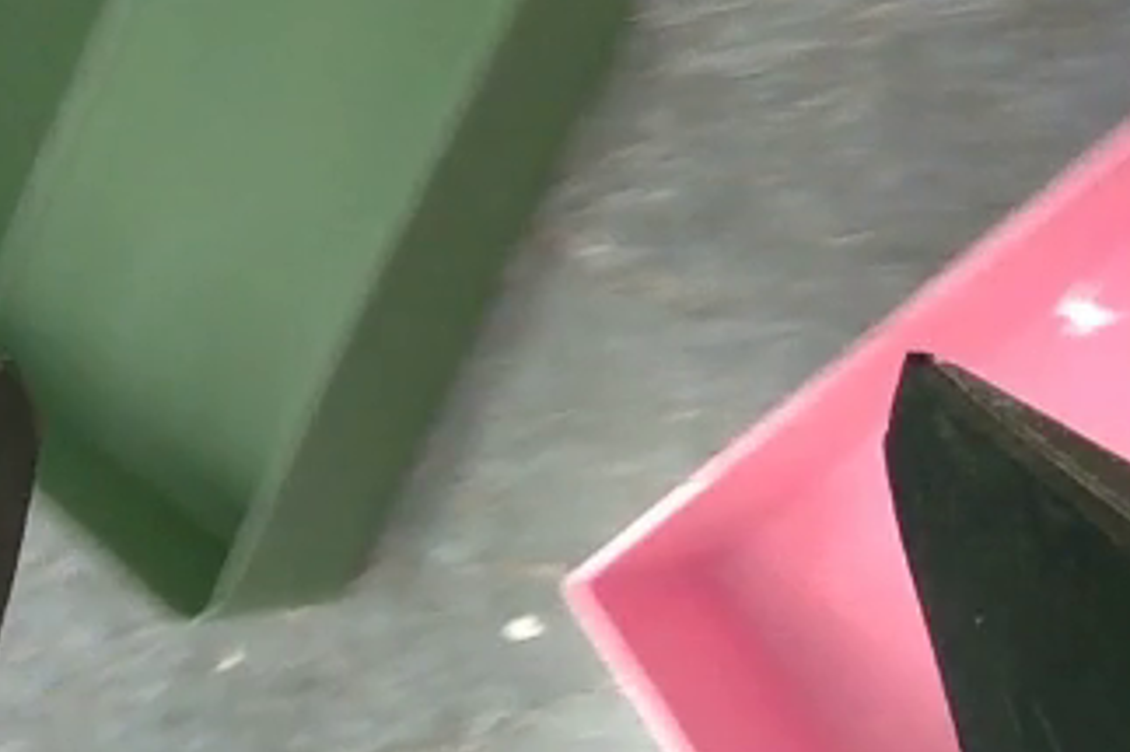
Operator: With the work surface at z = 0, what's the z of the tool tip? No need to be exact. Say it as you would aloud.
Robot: Nine inches.
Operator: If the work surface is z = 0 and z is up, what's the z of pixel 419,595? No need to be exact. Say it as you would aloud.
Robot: Zero inches.
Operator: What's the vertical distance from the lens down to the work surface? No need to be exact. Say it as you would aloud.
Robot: Fourteen inches.
